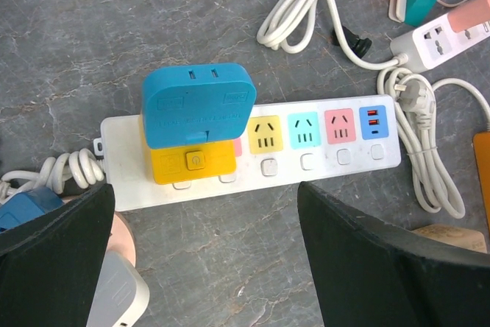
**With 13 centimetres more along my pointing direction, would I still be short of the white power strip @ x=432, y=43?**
Yes.

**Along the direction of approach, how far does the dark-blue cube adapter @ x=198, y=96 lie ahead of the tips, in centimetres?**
5.2 centimetres.

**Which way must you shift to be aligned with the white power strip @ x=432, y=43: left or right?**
Right.

